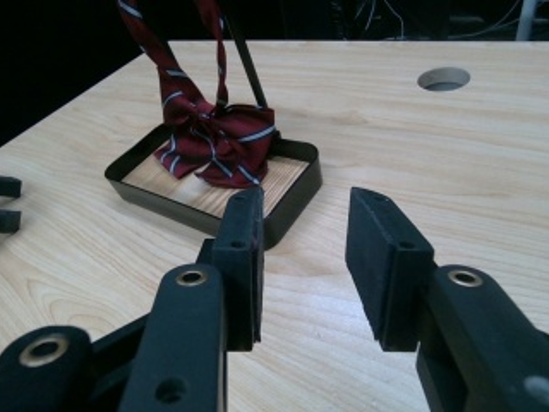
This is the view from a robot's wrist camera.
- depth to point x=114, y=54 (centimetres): 105.2
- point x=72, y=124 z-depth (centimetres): 54.1
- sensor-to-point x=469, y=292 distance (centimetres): 6.4
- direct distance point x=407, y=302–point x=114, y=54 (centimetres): 117.8
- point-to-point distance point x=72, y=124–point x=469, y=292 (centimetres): 59.3
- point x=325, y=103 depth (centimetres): 40.2
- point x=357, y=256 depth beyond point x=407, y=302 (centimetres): 2.1
